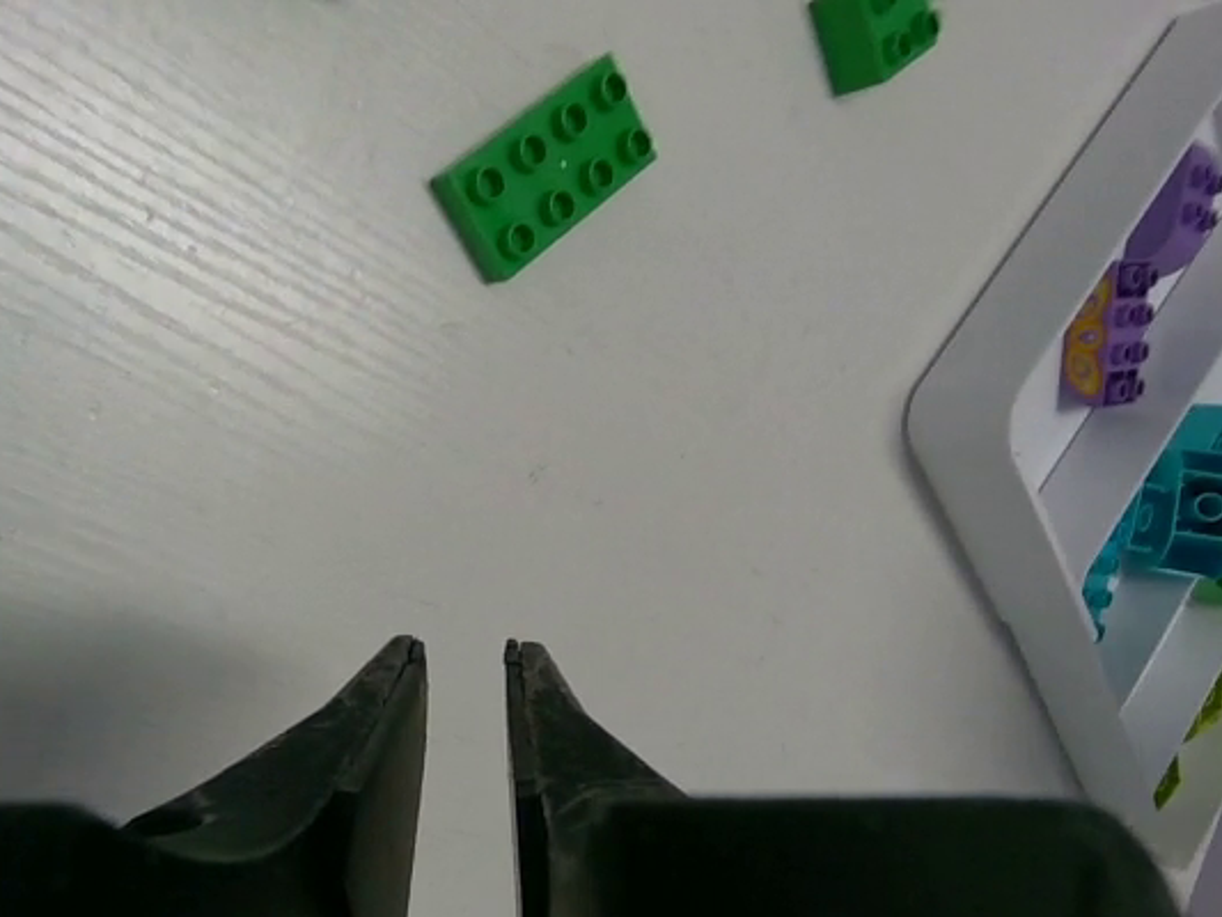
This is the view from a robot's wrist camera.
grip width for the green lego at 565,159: 3 centimeters
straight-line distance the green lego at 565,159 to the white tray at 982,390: 19 centimeters
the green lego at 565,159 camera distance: 24 centimeters
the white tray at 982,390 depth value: 33 centimeters
